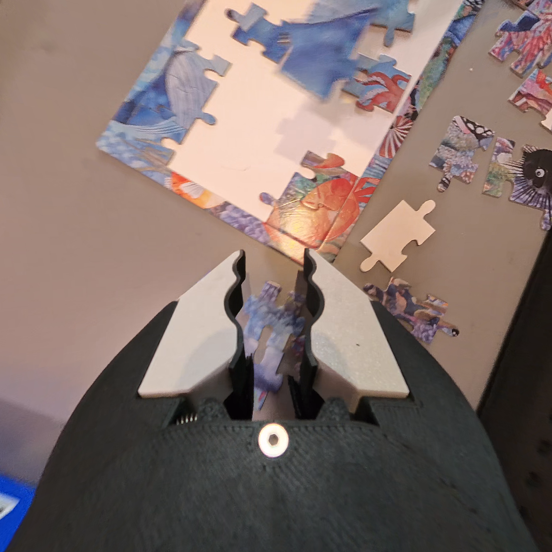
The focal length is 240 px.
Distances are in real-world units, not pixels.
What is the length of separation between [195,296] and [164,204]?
13.1 centimetres

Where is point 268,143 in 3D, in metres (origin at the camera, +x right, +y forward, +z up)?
(-0.006, 0.192, 0.108)

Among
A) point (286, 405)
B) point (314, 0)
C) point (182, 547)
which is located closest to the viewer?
point (182, 547)

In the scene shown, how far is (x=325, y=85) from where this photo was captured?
0.636 feet

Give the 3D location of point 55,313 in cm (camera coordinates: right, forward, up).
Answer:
(-17.6, 18.8, -3.0)

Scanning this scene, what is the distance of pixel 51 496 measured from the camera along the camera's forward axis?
4.5 centimetres

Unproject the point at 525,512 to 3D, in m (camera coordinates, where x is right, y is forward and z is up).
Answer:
(0.156, 0.148, -0.147)

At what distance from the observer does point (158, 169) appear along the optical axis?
0.635 feet

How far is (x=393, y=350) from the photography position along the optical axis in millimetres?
73

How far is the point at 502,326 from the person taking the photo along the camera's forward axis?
177 mm

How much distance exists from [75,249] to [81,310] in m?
0.049

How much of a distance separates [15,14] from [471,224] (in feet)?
1.395

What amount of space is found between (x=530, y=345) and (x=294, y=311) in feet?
0.530

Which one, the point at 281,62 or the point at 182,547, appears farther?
the point at 281,62

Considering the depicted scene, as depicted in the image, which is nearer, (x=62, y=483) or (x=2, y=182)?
(x=62, y=483)

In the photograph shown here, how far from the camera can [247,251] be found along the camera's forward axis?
0.187 metres

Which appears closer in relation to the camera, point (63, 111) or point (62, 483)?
point (62, 483)

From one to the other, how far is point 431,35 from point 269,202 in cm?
19.1

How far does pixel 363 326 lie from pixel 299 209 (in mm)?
128

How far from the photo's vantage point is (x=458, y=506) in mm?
41

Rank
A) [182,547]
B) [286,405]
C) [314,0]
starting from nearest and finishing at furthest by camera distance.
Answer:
1. [182,547]
2. [286,405]
3. [314,0]

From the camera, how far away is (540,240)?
0.180m

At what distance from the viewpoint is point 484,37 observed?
19.3 cm
